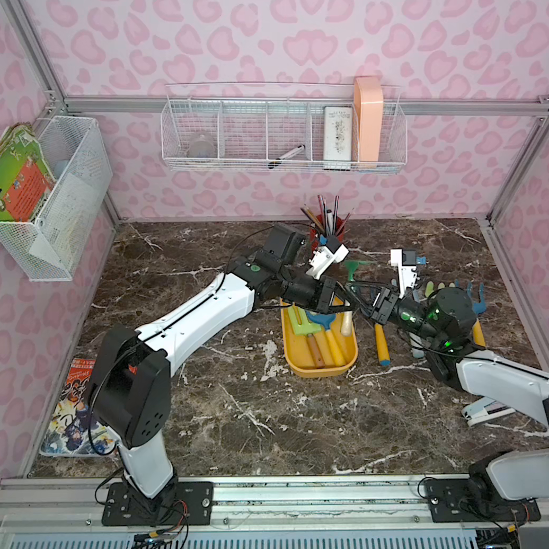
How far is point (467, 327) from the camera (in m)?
0.63
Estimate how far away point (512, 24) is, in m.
0.85
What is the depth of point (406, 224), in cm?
121.6
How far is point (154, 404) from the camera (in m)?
0.47
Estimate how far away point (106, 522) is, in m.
0.73
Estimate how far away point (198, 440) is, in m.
0.83
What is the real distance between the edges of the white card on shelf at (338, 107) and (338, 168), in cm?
15.1
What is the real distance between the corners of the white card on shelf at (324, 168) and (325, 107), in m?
0.15
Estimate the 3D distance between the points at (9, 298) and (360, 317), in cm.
78.7
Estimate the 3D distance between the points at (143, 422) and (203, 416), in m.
0.42
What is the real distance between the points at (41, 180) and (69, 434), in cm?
52.5
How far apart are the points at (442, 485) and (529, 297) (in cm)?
59.4
